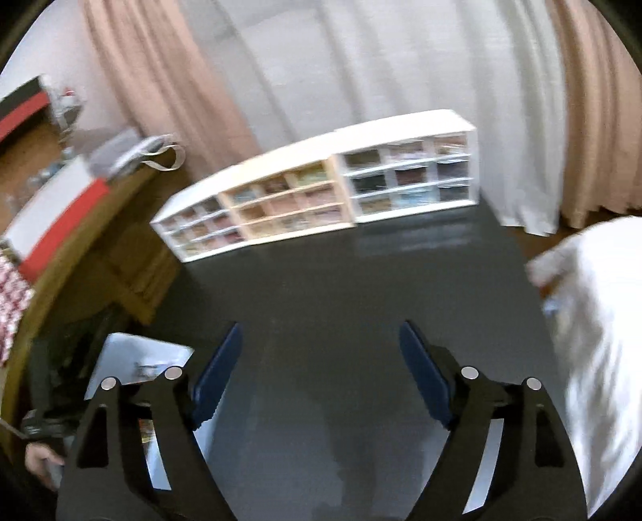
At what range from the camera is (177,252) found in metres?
0.45

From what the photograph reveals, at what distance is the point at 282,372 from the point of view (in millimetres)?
231

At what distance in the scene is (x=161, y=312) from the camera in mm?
381

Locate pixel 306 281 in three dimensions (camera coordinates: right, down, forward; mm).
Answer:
(-19, 29, 311)

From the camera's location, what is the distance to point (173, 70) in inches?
19.76

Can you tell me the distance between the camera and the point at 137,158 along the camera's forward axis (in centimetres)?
42.3

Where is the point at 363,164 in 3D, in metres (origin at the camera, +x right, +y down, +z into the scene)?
(0.053, -0.119, 0.296)

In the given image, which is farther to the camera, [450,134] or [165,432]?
[450,134]

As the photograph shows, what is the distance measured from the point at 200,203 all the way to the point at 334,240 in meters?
0.23

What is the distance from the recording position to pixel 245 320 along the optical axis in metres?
0.30

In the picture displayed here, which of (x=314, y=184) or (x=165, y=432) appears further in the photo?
(x=314, y=184)

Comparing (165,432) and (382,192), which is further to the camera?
(382,192)

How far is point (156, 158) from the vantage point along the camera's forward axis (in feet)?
1.50

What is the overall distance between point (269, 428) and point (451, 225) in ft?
1.04

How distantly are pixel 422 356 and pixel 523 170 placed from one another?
3.384ft

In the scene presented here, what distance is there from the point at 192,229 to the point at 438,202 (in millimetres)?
416

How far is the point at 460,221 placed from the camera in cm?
28.9

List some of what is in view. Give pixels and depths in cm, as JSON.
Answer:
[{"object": "box", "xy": [137, 357], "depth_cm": 29.8}, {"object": "drawer units", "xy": [321, 192], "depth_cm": 33.3}]
